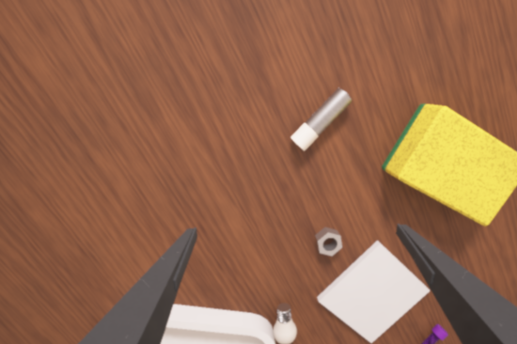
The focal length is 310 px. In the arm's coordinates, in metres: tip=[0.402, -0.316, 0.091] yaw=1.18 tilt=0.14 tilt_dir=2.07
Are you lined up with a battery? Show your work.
Battery: pixel (321, 118)
Going straight down, the gripper lands at: (268, 153)
Gap right in the image: about 0.037 m
Gap up in the image: about 0.027 m
Image right, in the arm's axes = (cos(yaw), sin(yaw)) = (cos(1.18), sin(1.18)) = (0.381, 0.925)
Image up, in the arm's axes = (-sin(yaw), cos(yaw)) = (-0.925, 0.381)
Move = gap right * image right + gap up * image up = 0.037 * (0.381, 0.925) + 0.027 * (-0.925, 0.381) = (-0.011, 0.045) m
Goal = tip + move = (0.402, -0.316) + (-0.011, 0.045) = (0.391, -0.271) m
Distance to move = sqrt((-0.011)^2 + 0.045^2) = 0.046 m
Lined up (within 0.02 m)? 0.046 >= 0.02, so no
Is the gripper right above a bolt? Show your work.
Bolt: pixel (433, 338)
Going straight down, the gripper lands at: (268, 153)
Gap right in the image: about 0.159 m
Gap up in the image: about -0.186 m
Image right, in the arm's axes = (cos(yaw), sin(yaw)) = (cos(1.18), sin(1.18)) = (0.381, 0.925)
Image up, in the arm's axes = (-sin(yaw), cos(yaw)) = (-0.925, 0.381)
Move = gap right * image right + gap up * image up = 0.159 * (0.381, 0.925) + (-0.186) * (-0.925, 0.381) = (0.233, 0.076) m
Goal = tip + move = (0.402, -0.316) + (0.233, 0.076) = (0.635, -0.240) m
Distance to move = sqrt(0.233^2 + 0.076^2) = 0.245 m
Lined up (within 0.02 m)? 0.245 >= 0.02, so no
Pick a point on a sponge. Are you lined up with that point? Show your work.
Sponge: pixel (456, 163)
Going straight down, the gripper lands at: (268, 153)
Gap right in the image: about 0.136 m
Gap up in the image: about -0.004 m
Image right, in the arm's axes = (cos(yaw), sin(yaw)) = (cos(1.18), sin(1.18)) = (0.381, 0.925)
Image up, in the arm's axes = (-sin(yaw), cos(yaw)) = (-0.925, 0.381)
Move = gap right * image right + gap up * image up = 0.136 * (0.381, 0.925) + (-0.004) * (-0.925, 0.381) = (0.056, 0.124) m
Goal = tip + move = (0.402, -0.316) + (0.056, 0.124) = (0.458, -0.192) m
Distance to move = sqrt(0.056^2 + 0.124^2) = 0.136 m
Lined up (within 0.02 m)? 0.136 >= 0.02, so no
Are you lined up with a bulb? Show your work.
Bulb: pixel (284, 325)
Going straight down, the gripper lands at: (268, 153)
Gap right in the image: about 0.011 m
Gap up in the image: about -0.146 m
Image right, in the arm's axes = (cos(yaw), sin(yaw)) = (cos(1.18), sin(1.18)) = (0.381, 0.925)
Image up, in the arm's axes = (-sin(yaw), cos(yaw)) = (-0.925, 0.381)
Move = gap right * image right + gap up * image up = 0.011 * (0.381, 0.925) + (-0.146) * (-0.925, 0.381) = (0.139, -0.045) m
Goal = tip + move = (0.402, -0.316) + (0.139, -0.045) = (0.541, -0.361) m
Distance to move = sqrt(0.139^2 + (-0.045)^2) = 0.146 m
Lined up (within 0.02 m)? 0.146 >= 0.02, so no
